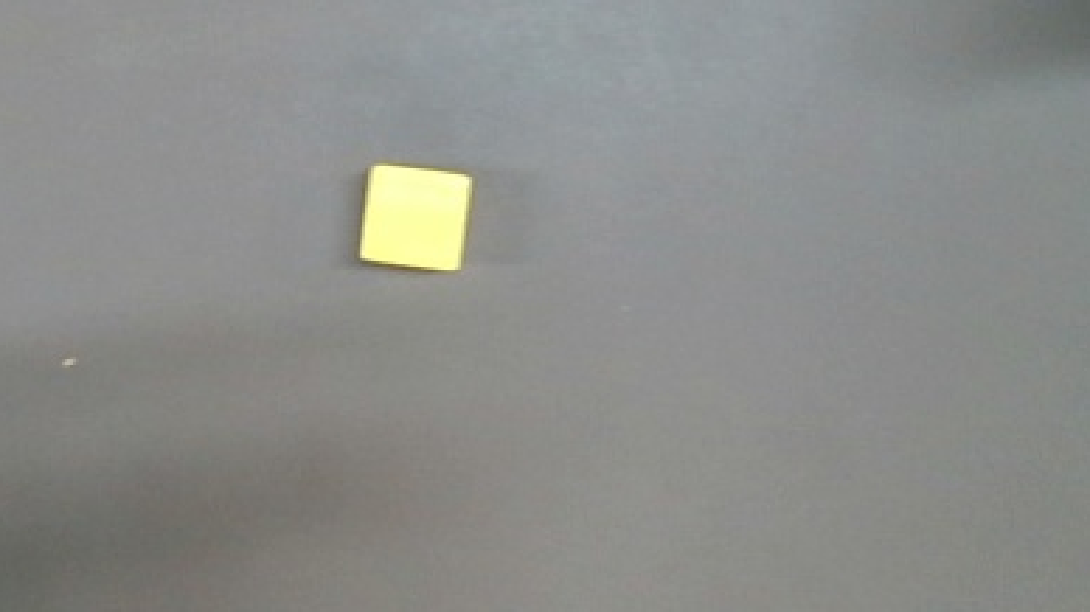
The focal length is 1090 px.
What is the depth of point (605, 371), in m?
0.61
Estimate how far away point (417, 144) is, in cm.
59.8
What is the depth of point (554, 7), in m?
0.59
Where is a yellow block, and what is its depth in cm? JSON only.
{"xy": [417, 209], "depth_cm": 56.5}
